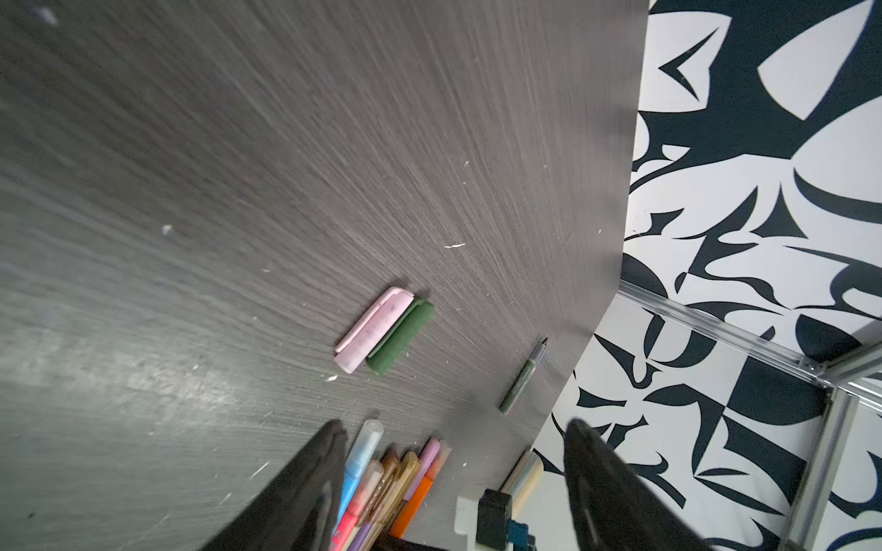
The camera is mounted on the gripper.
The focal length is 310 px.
| gap fingertips the dark green pen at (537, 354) | 0.41 m. |
